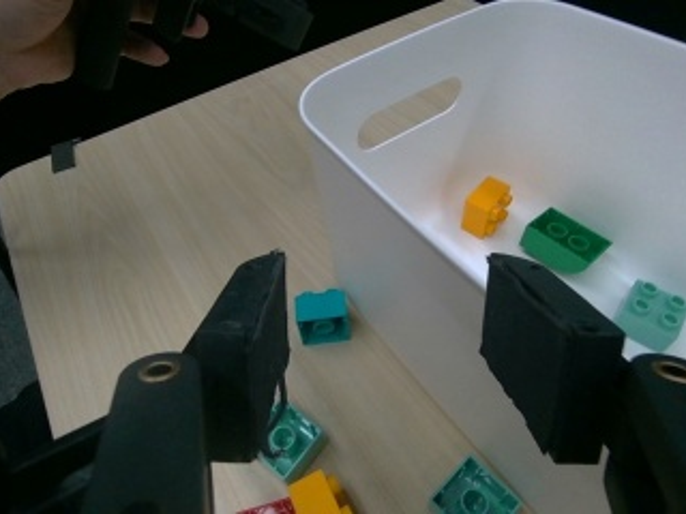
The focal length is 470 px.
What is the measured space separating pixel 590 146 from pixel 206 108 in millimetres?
372

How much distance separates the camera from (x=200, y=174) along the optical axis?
0.42 m

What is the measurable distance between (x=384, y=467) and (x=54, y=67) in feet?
0.99

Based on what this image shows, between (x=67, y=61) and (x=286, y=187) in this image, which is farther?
(x=286, y=187)

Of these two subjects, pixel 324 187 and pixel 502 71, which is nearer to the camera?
pixel 324 187

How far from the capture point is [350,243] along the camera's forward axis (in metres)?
0.25

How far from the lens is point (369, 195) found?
0.19 meters

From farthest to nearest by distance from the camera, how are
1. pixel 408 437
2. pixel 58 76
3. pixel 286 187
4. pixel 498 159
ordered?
pixel 286 187, pixel 498 159, pixel 58 76, pixel 408 437

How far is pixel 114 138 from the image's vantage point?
469mm

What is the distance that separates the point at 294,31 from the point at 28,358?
1067mm

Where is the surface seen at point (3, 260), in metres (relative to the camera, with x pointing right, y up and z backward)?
(-0.272, -0.003, -0.373)

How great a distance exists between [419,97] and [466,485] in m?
0.37

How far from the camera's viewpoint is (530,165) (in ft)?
1.10

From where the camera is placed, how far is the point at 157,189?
16.40 inches

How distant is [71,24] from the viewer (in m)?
0.28

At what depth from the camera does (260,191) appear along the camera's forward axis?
1.324 ft

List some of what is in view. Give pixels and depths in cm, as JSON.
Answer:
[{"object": "orange brick", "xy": [485, 204], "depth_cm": 32.4}, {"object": "dark green brick", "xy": [564, 238], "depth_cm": 31.5}, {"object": "pale teal brick", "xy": [652, 313], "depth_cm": 27.2}]

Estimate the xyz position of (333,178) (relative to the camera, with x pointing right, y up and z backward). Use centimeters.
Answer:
(-0.4, 3.6, -21.3)
